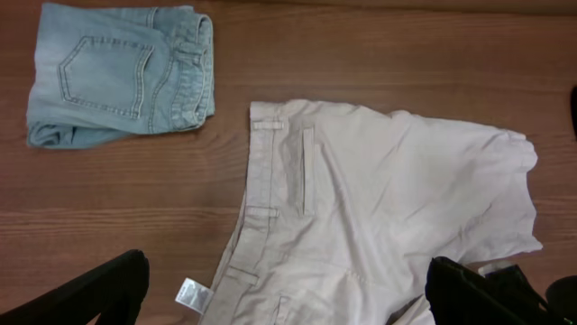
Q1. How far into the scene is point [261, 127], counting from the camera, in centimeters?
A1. 48.4 centimeters

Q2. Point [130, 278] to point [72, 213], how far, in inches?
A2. 18.6 inches

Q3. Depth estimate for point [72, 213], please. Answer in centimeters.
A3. 45.3 centimeters

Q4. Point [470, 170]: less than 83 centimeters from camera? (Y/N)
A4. Y

